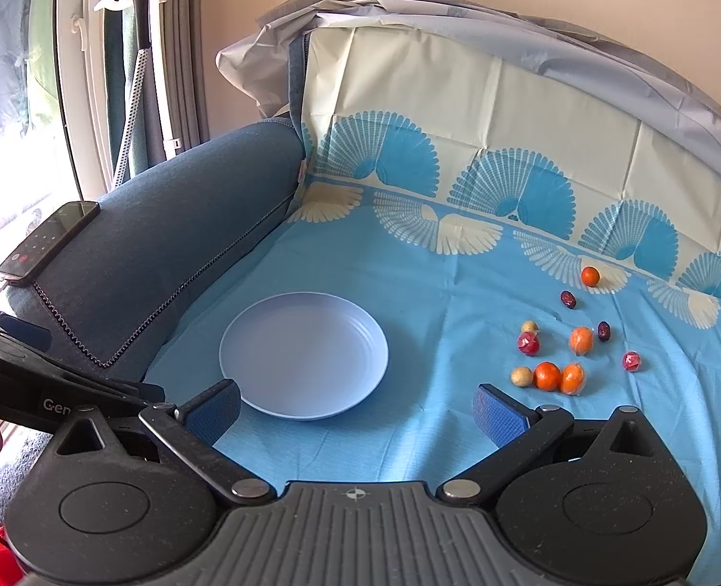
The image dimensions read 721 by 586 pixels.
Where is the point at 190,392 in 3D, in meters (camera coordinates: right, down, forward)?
(-0.192, 0.111, 0.361)

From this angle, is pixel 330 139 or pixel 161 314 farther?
pixel 330 139

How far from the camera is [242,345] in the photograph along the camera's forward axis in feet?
1.373

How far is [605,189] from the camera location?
0.591 metres

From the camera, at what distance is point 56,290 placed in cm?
27.8

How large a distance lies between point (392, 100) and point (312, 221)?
29.7 centimetres

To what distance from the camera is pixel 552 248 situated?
0.659 meters

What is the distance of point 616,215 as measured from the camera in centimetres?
60.3

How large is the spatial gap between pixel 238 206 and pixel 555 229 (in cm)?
61.8

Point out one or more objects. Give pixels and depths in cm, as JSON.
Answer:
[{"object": "plate", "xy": [265, 401], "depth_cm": 36.7}, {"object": "scattered fruits", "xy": [547, 376], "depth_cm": 39.4}]

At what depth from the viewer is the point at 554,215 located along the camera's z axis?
0.654m

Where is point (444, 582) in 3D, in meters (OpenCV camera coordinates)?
(0.011, 0.038, 0.035)

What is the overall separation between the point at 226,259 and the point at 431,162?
436 mm

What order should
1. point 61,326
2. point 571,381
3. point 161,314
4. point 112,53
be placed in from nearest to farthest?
point 61,326 < point 571,381 < point 161,314 < point 112,53

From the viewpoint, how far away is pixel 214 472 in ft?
0.196

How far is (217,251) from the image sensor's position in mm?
518

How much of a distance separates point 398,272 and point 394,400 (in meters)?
0.243

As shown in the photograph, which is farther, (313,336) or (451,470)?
(313,336)
